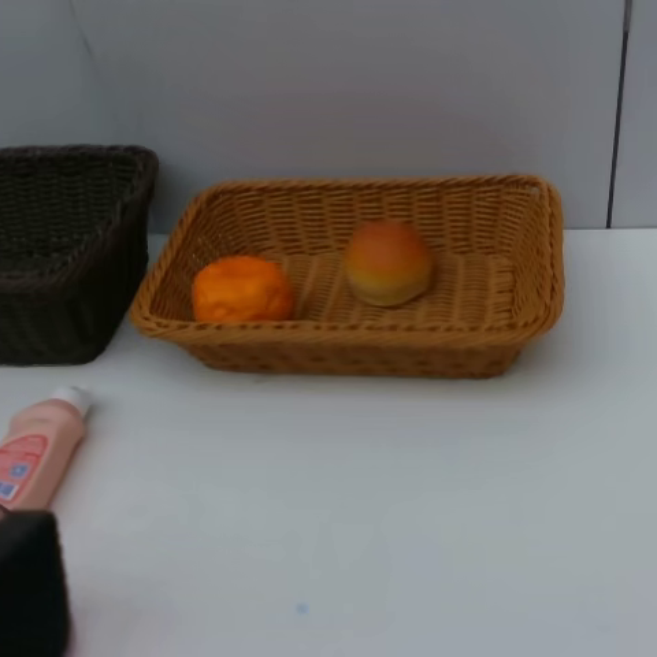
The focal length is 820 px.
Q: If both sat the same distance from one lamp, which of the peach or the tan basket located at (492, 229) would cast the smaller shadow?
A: the peach
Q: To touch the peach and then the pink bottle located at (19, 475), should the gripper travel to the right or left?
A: left
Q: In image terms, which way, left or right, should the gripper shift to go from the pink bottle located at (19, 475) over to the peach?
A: right
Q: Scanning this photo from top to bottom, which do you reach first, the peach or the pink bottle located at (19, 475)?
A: the peach
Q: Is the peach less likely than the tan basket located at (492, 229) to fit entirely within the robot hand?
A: no
